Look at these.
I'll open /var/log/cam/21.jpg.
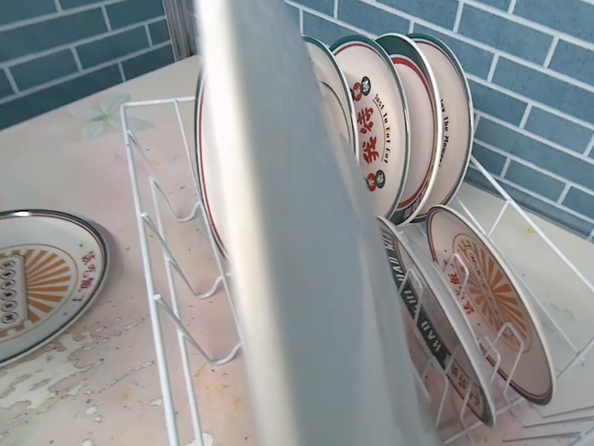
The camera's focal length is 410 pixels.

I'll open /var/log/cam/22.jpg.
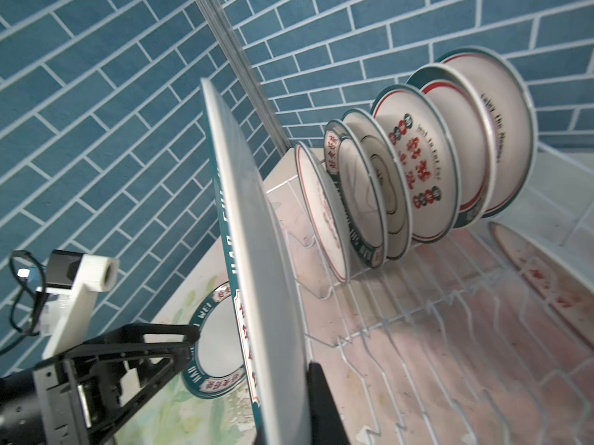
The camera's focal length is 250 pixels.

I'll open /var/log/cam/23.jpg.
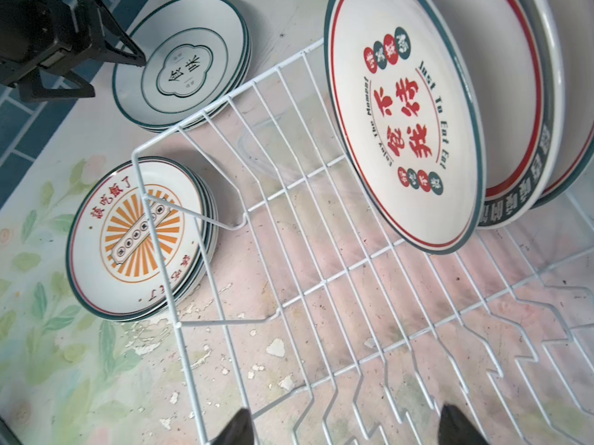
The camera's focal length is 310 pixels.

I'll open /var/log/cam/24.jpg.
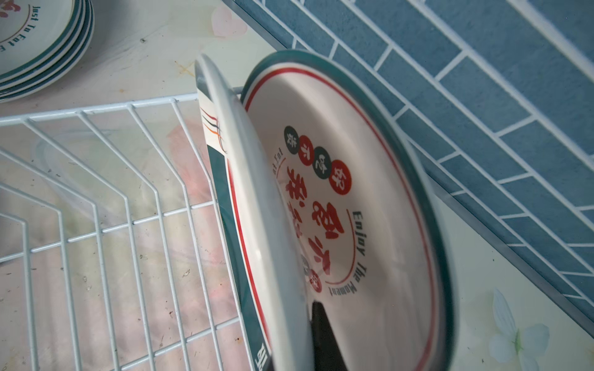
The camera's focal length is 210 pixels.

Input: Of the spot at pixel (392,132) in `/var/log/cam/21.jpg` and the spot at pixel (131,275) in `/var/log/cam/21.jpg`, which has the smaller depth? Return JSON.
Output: {"result": "spot at pixel (392,132) in `/var/log/cam/21.jpg`"}
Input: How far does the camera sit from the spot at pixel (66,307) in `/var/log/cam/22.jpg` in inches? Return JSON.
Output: {"result_in": 7.8}
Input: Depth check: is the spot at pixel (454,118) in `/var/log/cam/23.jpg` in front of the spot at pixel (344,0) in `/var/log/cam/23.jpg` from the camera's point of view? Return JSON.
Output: {"result": true}
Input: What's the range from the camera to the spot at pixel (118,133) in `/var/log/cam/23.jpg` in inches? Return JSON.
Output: {"result_in": 20.2}
